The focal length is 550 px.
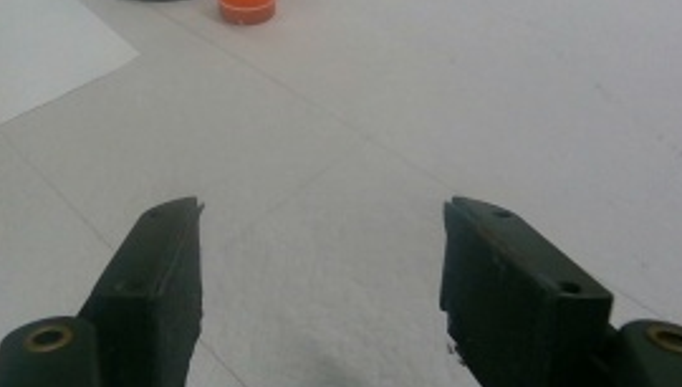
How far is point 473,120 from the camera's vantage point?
8.21 inches

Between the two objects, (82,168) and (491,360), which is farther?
(82,168)

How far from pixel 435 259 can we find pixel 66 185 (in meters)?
0.121

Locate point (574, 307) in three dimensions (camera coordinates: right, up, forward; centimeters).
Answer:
(2.9, -1.4, 7.2)

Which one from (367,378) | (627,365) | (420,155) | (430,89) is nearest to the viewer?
(627,365)

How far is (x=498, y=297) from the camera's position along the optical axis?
0.273 ft

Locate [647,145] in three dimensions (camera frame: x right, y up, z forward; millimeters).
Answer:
(106, 17, 206)

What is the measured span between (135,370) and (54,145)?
5.72 inches

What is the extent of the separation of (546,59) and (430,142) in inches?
2.95

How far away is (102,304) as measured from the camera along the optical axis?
66 mm

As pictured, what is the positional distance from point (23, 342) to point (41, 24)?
222 millimetres

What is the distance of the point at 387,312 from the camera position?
5.96 inches

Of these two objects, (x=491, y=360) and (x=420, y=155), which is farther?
(x=420, y=155)

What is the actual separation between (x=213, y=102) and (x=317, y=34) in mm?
61

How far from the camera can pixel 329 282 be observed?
0.157 meters

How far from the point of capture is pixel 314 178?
0.183m

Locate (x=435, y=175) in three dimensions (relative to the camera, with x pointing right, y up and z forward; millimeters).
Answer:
(31, 6, 188)

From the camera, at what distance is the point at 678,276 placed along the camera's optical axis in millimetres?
168

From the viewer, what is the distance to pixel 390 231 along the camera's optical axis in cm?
17.1

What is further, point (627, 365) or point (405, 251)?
point (405, 251)

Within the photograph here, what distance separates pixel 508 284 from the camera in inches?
3.18

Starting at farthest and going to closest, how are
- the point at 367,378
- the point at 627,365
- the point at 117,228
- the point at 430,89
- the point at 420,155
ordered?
the point at 430,89 > the point at 420,155 > the point at 117,228 > the point at 367,378 > the point at 627,365
